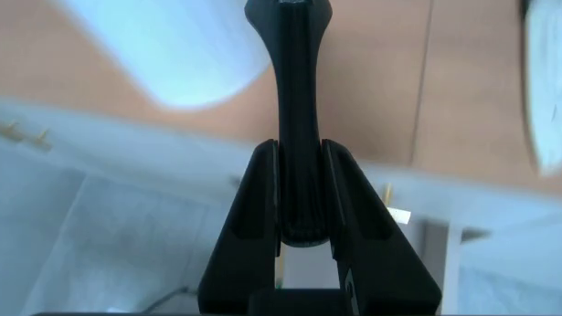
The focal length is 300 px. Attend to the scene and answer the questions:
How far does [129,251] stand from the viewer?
3.532ft

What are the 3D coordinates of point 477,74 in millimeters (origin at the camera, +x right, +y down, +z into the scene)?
(167, -71, 253)

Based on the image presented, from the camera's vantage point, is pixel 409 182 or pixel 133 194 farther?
pixel 133 194

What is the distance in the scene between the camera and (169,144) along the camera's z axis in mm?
320

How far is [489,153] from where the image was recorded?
22.4 cm

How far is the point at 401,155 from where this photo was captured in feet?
0.78

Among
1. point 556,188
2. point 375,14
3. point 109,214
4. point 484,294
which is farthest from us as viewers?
point 109,214

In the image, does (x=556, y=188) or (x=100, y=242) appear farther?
(x=100, y=242)

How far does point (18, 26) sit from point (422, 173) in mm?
540

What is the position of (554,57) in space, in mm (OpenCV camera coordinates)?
(216, -80, 236)

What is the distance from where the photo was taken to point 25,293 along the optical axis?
1.07 metres

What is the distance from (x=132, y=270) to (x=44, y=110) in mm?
888

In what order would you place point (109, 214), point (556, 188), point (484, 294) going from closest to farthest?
point (556, 188) < point (484, 294) < point (109, 214)

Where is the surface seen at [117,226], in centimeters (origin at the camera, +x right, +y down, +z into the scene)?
(-61.9, 26.1, 112.0)

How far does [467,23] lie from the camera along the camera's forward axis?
10.91 inches

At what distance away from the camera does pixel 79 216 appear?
1168mm

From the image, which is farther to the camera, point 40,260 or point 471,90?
point 40,260

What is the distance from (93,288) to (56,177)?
1.379 ft

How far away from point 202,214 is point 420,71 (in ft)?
3.07

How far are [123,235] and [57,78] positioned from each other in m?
0.90

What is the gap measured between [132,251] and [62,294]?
302 mm

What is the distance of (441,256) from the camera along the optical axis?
455mm

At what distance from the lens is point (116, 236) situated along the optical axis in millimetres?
1107
